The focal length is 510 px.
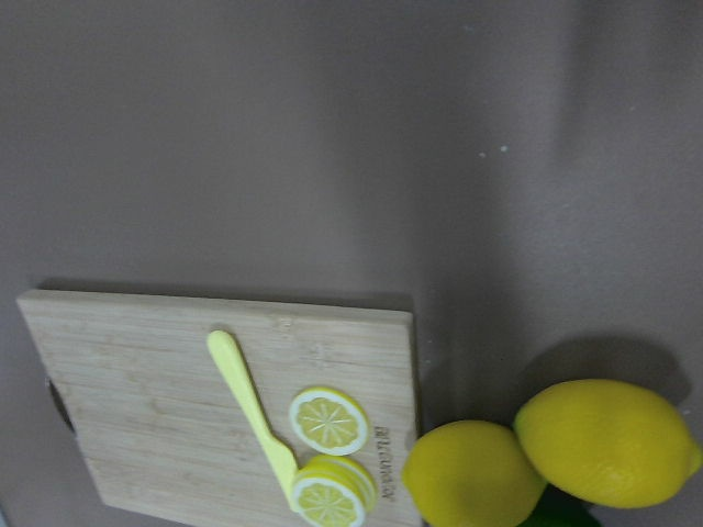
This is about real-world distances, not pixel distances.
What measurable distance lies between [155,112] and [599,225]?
0.888ft

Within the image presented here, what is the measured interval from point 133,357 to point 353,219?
22.0cm

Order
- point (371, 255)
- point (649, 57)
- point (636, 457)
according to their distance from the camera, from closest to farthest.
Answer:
1. point (649, 57)
2. point (636, 457)
3. point (371, 255)

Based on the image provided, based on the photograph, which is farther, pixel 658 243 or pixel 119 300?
pixel 119 300

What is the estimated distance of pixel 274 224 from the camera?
329 millimetres

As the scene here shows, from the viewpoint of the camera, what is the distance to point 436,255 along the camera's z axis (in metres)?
0.30

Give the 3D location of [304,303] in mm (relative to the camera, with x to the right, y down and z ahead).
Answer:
(-33, 29, 349)

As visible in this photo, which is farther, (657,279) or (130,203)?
(130,203)

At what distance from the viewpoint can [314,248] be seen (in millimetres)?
327

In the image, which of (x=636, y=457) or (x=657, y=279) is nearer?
(x=636, y=457)

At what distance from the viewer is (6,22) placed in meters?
0.33

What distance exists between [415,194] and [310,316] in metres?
0.11

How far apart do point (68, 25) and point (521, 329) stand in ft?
1.10

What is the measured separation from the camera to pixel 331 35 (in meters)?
0.27

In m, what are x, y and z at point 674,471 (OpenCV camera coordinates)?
(0.158, 0.103, 0.248)

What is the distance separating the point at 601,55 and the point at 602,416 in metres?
0.18

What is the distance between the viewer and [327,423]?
358 millimetres

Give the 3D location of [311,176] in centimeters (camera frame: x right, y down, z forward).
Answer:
(-2.5, -5.2, 30.6)

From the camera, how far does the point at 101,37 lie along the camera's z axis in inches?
12.24

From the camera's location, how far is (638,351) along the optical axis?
0.948 ft

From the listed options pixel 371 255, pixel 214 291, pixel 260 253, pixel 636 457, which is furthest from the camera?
pixel 214 291

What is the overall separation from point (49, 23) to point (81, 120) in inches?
2.37

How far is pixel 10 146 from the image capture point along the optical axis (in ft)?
1.22
